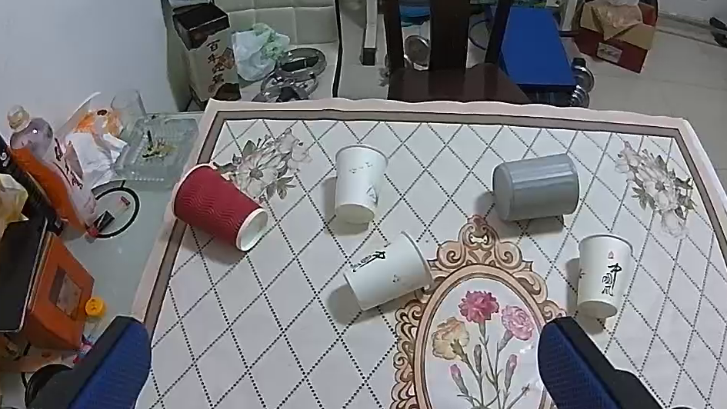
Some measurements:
Question: Which way should the wrist shift in the image, left or right, to go from hovering above the plain white paper cup at (358, 174) to hovering above the grey cup at (535, 187)?
Answer: right

Question: If this photo were turned upside down, would the plain white paper cup at (358, 174) show up to the left or right of the red ribbed paper cup at (219, 207)?
Answer: left

Question: The gripper is over the red ribbed paper cup at (219, 207) and must go to the grey cup at (535, 187). Which way across the image should it move, left or right?
Answer: right

